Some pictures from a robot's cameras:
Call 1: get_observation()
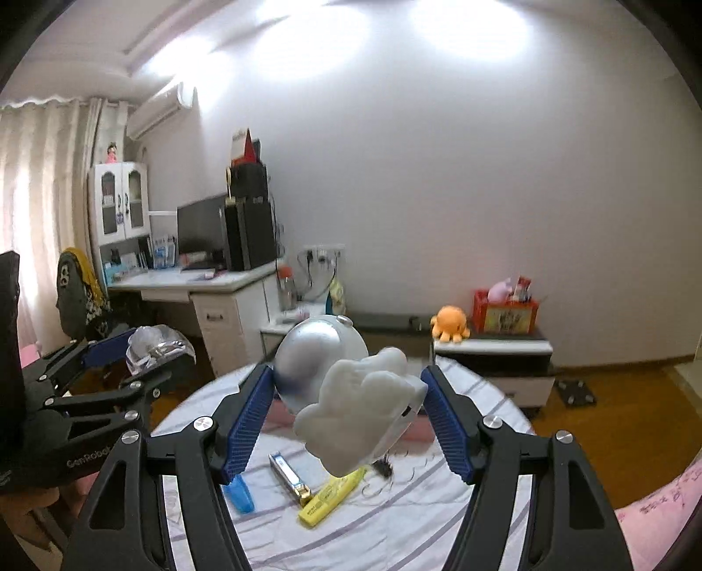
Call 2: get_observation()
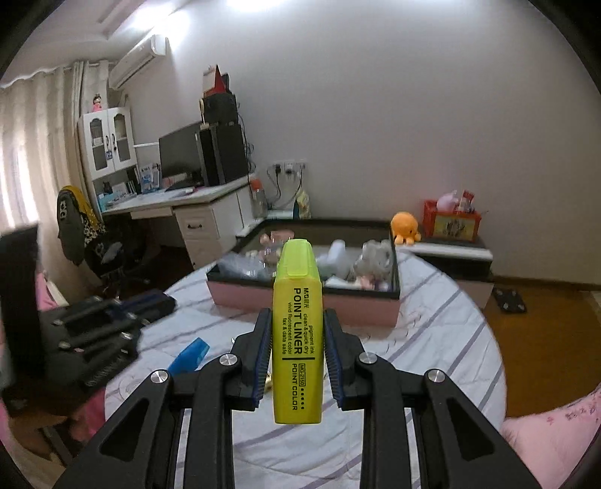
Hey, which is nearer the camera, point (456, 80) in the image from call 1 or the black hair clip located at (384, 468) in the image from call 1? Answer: The black hair clip located at (384, 468) in the image from call 1.
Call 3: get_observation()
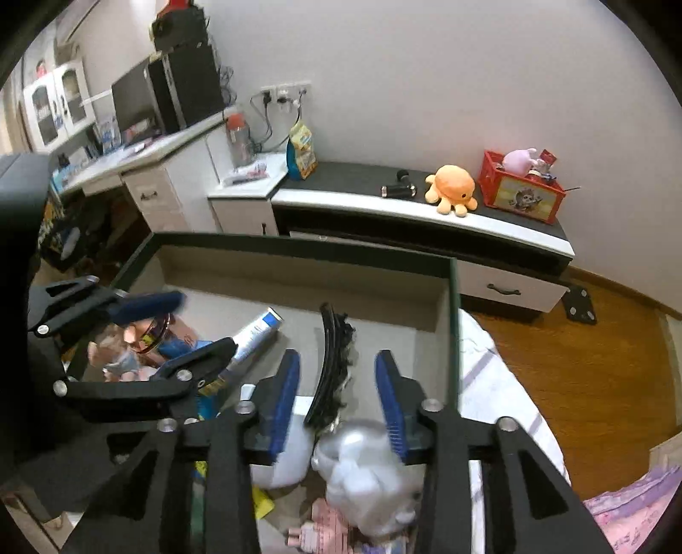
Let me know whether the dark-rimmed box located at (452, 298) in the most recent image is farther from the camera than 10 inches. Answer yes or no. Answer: No.
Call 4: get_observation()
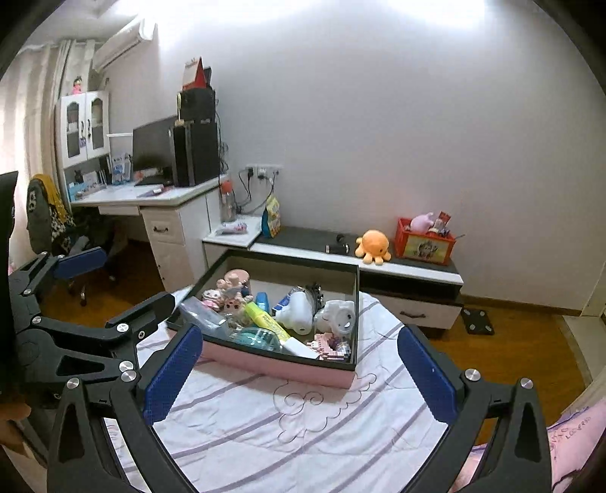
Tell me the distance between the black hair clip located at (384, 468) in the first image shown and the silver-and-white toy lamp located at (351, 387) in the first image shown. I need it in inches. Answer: 9.8 inches.
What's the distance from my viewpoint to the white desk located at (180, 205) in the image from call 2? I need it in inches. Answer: 46.9 inches.
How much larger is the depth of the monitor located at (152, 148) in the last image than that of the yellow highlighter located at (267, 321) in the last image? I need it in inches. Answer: 37.0 inches.
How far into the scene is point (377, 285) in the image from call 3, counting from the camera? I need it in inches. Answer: 7.7 inches.
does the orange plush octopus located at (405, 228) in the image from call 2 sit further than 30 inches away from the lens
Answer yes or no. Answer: Yes.
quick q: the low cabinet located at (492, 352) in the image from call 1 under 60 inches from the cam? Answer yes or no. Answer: Yes.
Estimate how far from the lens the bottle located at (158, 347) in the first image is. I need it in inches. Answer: 5.8 inches.
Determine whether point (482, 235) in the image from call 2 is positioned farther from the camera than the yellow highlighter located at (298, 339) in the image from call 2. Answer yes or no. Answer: Yes.
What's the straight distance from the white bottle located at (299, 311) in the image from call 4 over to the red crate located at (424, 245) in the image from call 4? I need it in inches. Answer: 41.9 inches.
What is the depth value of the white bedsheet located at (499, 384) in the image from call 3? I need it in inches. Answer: 6.3 inches.
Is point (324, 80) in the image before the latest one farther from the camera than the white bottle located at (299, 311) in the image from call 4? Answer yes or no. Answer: Yes.
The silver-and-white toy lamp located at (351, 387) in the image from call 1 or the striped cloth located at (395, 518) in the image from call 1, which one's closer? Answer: The silver-and-white toy lamp.
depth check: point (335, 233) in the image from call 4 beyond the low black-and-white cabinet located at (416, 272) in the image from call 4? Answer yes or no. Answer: Yes.
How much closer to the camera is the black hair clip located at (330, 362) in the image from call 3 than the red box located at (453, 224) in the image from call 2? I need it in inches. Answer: 34.9 inches.
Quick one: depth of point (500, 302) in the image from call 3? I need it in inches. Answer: 40.5 inches.
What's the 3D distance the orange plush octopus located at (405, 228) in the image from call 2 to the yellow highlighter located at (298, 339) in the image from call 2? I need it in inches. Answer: 45.3 inches.
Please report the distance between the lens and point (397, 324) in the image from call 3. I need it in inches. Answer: 7.8 inches.
